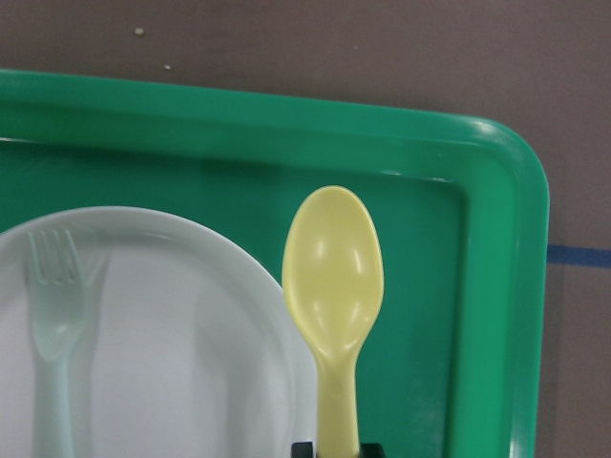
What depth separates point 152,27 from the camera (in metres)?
0.221

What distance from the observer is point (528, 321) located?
196 mm

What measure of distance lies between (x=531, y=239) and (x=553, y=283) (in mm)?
46

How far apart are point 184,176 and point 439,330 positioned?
14.7cm

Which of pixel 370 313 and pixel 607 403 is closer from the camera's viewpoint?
pixel 370 313

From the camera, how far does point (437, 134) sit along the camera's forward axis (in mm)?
196

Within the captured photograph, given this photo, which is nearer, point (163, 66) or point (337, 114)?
point (337, 114)

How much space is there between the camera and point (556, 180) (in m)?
0.233

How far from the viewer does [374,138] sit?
19.8 centimetres

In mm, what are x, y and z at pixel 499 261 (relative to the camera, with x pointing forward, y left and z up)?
(207, -90, -14)

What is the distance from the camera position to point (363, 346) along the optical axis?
0.714 feet

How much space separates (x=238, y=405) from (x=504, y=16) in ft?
0.793

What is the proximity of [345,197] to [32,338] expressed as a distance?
0.154 metres

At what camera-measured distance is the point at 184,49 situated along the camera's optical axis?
0.222 metres

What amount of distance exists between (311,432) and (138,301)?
0.099 m

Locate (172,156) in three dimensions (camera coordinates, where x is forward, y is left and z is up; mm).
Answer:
(217, 65, 37)

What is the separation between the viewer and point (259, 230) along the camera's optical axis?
0.218m

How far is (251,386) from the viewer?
20.9cm

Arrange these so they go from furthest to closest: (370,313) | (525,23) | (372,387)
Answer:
(525,23) > (372,387) > (370,313)

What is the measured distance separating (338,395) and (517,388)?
0.316 feet

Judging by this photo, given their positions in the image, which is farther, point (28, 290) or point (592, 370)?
point (592, 370)

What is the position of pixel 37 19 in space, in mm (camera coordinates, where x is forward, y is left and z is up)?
(217, 132, 104)

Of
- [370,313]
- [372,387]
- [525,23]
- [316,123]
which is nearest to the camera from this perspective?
[370,313]
